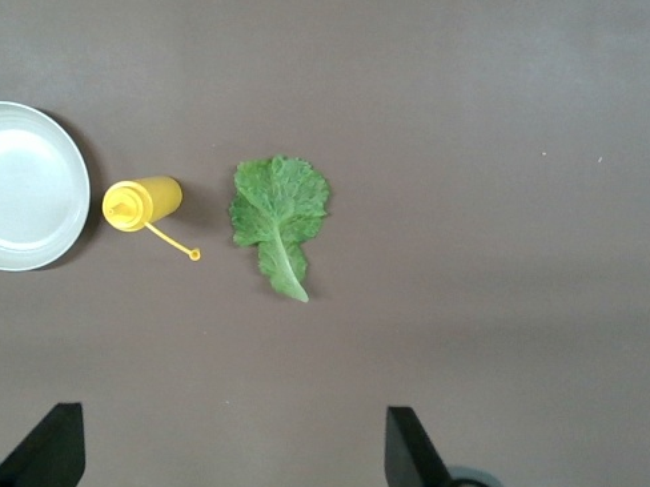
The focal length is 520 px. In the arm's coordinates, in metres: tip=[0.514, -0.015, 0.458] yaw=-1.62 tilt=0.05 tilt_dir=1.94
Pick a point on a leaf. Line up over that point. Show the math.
Leaf: pixel (277, 212)
Where the gripper would land: (278, 230)
Gap right in the image ≈ -0.001 m
Gap up in the image ≈ 0.022 m
Image right, in the arm's axes = (cos(yaw), sin(yaw)) = (cos(-1.62), sin(-1.62)) = (-0.049, -0.999)
Image up, in the arm's axes = (-sin(yaw), cos(yaw)) = (0.999, -0.049)
Move = gap right × image right + gap up × image up = -0.001 × (-0.049, -0.999) + 0.022 × (0.999, -0.049) = (0.022, 0.000) m
Goal = tip + move = (0.514, -0.015) + (0.022, 0.000) = (0.536, -0.015) m
Length of the move = √(0.022² + 0.000²) = 0.022 m
Already lined up (within 0.02 m)? 0.022 ≥ 0.02, so no
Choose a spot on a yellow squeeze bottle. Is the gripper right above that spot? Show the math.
Yellow squeeze bottle: pixel (135, 202)
Where the gripper would land: (278, 230)
Gap right in the image ≈ -0.127 m
Gap up in the image ≈ 0.045 m
Image right, in the arm's axes = (cos(yaw), sin(yaw)) = (cos(-1.62), sin(-1.62)) = (-0.049, -0.999)
Image up, in the arm's axes = (-sin(yaw), cos(yaw)) = (0.999, -0.049)
Move = gap right × image right + gap up × image up = -0.127 × (-0.049, -0.999) + 0.045 × (0.999, -0.049) = (0.051, 0.125) m
Goal = tip + move = (0.514, -0.015) + (0.051, 0.125) = (0.565, 0.110) m
Length of the move = √(0.051² + 0.125²) = 0.135 m
Lined up (within 0.02 m)? 0.135 ≥ 0.02, so no
